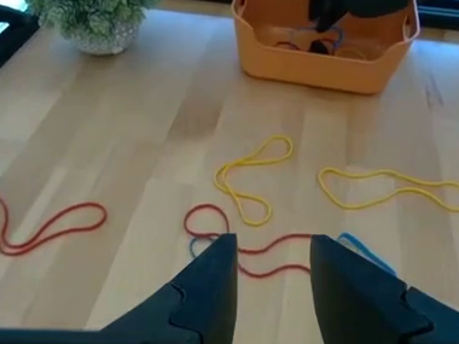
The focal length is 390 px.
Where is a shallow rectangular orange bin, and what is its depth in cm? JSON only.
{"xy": [269, 5], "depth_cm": 52.4}
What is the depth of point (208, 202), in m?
0.36
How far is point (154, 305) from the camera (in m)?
0.07
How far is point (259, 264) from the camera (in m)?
0.32
